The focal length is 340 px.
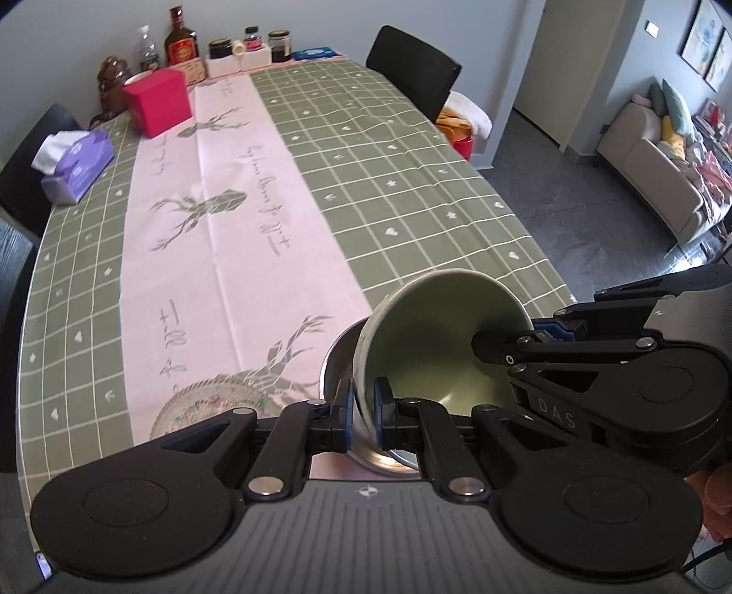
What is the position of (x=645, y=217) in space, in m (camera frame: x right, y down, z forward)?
(2.083, -0.655, 1.859)

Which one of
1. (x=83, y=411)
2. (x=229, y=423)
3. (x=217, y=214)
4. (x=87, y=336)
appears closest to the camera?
(x=229, y=423)

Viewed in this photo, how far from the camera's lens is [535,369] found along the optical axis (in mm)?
122

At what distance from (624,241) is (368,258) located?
6.781 ft

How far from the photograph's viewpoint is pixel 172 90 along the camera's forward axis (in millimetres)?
534

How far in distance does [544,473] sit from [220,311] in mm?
379

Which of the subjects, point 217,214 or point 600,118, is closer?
point 217,214

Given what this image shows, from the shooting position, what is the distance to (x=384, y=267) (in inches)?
16.79

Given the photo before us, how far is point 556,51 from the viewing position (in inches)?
67.85

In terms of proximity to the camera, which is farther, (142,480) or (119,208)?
(119,208)

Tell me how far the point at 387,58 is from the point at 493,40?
706mm

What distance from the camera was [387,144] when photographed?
0.578m

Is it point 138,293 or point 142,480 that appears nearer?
point 142,480

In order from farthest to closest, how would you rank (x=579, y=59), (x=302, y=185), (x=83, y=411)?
1. (x=579, y=59)
2. (x=302, y=185)
3. (x=83, y=411)

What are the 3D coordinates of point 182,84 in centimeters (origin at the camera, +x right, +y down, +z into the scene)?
(-39.9, -47.7, 54.5)

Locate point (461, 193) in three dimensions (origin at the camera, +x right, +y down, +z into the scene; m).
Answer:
(0.152, -0.181, 0.518)

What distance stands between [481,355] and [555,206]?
6.482 feet

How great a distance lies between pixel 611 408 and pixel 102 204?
699 mm

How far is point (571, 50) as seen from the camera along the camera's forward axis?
1.601m

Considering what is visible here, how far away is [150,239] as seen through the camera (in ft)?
1.390

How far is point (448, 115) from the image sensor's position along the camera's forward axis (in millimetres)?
961

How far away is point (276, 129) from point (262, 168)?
13.5 cm

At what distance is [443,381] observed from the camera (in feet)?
0.636
